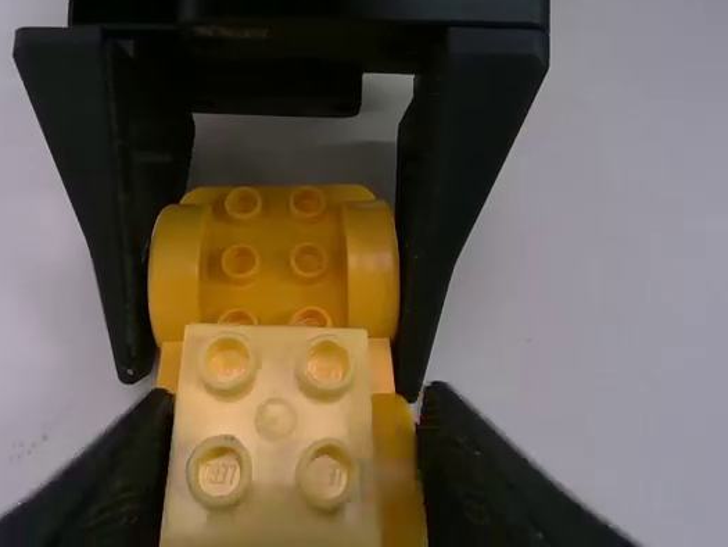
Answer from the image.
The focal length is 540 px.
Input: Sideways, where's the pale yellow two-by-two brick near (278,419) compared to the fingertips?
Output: left 3 mm
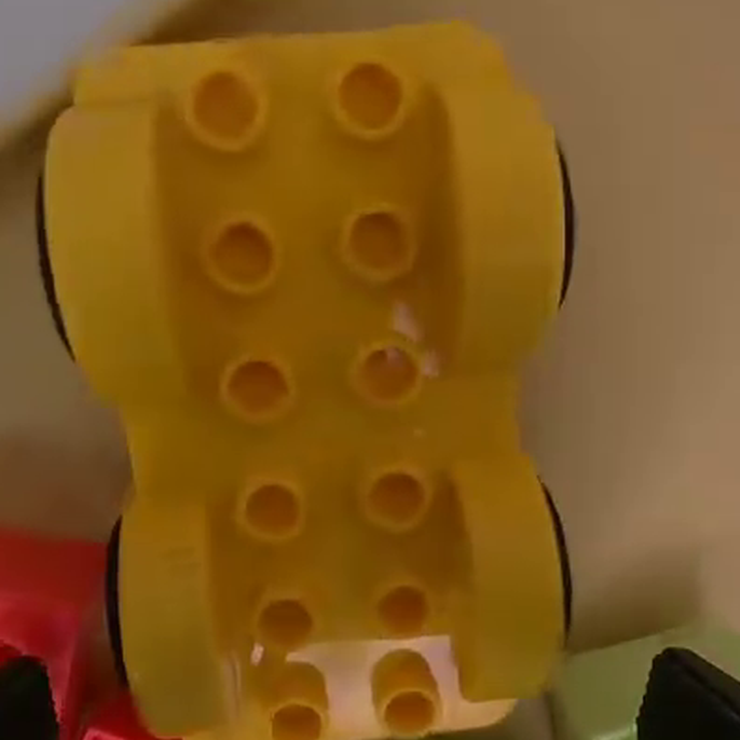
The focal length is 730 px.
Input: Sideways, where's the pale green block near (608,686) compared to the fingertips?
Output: right 43 mm
